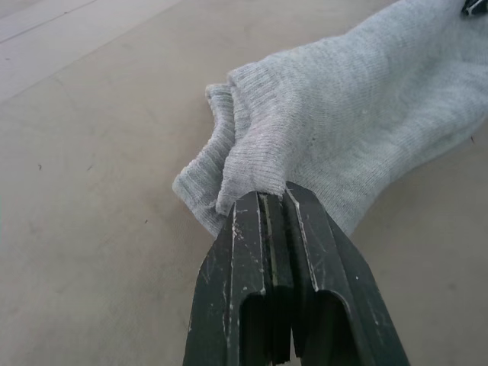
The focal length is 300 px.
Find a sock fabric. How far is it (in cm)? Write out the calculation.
Position in the image: (334, 116)
Edges: (306, 45), (372, 202)
Size in pixels = sqrt((372 - 306)**2 + (202 - 45)**2) = 170 px
Actual size ~ 7.1 cm
Depth = focal length * actual size / size in pixels = 300 * 7.1 / 170 = 12.5 cm
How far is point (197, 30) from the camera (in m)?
0.18
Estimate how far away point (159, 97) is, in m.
0.15
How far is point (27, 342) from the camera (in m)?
0.10
